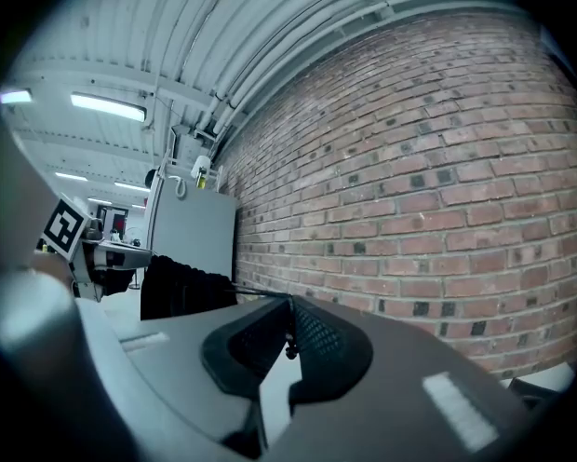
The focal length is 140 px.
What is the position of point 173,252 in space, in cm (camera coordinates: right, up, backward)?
(-62.4, -12.1, -63.9)

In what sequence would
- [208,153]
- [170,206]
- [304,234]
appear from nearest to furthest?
[304,234] → [170,206] → [208,153]

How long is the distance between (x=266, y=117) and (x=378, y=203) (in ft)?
3.752

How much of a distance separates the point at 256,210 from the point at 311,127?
56.8 centimetres

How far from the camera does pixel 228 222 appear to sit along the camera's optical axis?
2.945 feet

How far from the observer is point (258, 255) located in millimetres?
798

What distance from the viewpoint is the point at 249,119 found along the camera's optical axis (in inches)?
49.34

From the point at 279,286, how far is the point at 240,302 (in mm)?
455

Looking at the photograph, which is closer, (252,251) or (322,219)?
(322,219)

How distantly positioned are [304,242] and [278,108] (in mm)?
1028

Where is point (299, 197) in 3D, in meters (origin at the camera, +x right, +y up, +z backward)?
(0.048, 0.152, -0.613)

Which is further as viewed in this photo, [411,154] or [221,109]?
[221,109]

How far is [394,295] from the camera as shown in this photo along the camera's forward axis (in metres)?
0.314

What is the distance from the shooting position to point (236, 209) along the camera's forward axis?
109.5 cm

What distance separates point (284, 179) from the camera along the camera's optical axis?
70.3 centimetres

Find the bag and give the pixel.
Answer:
(182, 285)

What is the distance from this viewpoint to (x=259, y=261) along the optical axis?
784 mm

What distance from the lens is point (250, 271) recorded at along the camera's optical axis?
841mm
